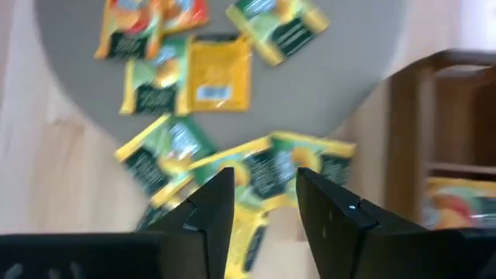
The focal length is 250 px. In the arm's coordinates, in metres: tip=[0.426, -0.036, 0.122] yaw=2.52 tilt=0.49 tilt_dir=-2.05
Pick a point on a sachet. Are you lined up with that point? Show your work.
Sachet: at (457, 203)
Spot straight below the gripper: (268, 176)
Error right in the image ≈ 0.158 m
Error up in the image ≈ -0.022 m
Image right, in the arm's axes = (cos(yaw), sin(yaw)) = (cos(2.52), sin(2.52)) = (-0.813, 0.582)
Image up, in the arm's axes = (-sin(yaw), cos(yaw)) = (-0.582, -0.813)
Move = error right * image right + error up * image up = 0.158 * (-0.813, 0.582) + (-0.022) * (-0.582, -0.813) = (-0.116, 0.110) m
Goal = tip + move = (0.426, -0.036) + (-0.116, 0.110) = (0.310, 0.074) m
Distance to move = sqrt((-0.116)^2 + 0.110^2) = 0.160 m
Lined up (within 0.02 m)? 0.160 >= 0.02, so no
